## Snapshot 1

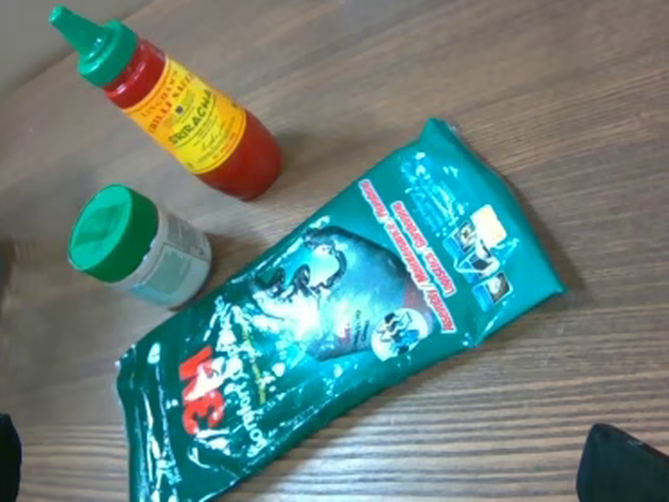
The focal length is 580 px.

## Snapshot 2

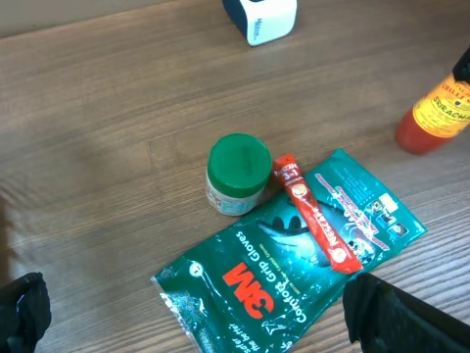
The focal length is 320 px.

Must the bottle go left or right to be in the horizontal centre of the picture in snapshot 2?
left
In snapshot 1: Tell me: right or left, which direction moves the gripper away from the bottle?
right
